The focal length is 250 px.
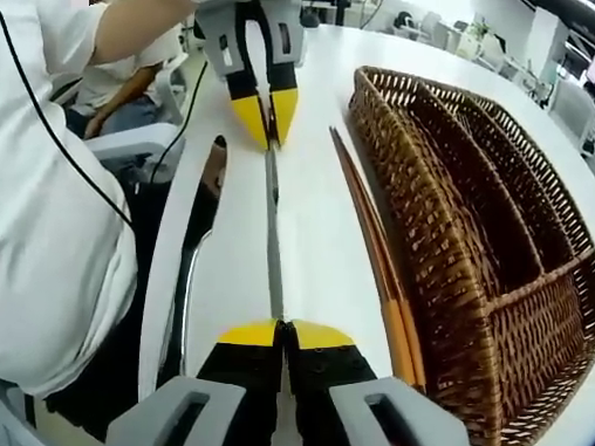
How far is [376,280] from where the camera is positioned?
0.15 meters

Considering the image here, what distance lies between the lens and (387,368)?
11.6 cm

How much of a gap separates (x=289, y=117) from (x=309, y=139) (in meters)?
0.04

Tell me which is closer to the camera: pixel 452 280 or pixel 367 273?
pixel 452 280

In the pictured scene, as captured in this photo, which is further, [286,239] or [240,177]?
[240,177]

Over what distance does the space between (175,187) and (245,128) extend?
0.09 m

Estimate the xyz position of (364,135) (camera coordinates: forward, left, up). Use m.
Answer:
(0.215, -0.063, 0.081)

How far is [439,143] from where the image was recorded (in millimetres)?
216

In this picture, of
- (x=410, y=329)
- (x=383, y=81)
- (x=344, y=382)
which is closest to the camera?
(x=344, y=382)

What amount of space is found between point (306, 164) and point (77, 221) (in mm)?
225

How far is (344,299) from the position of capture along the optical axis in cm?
13.9

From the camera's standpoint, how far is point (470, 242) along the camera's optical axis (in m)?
0.16

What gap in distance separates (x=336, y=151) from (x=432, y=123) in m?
0.12

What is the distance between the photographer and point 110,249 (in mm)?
212

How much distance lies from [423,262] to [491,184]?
0.324ft

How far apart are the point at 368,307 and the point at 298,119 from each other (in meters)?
0.19

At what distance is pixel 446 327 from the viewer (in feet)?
0.34

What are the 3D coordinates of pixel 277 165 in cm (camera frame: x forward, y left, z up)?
(19.6, 1.6, 4.6)

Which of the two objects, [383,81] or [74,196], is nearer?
[74,196]

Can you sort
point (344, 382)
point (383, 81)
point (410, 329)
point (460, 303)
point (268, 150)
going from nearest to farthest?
point (344, 382) < point (460, 303) < point (410, 329) < point (268, 150) < point (383, 81)

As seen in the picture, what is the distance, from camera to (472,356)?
81 mm

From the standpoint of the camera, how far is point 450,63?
50.8cm

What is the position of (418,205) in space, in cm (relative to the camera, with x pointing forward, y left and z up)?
(13.8, -7.3, 1.0)
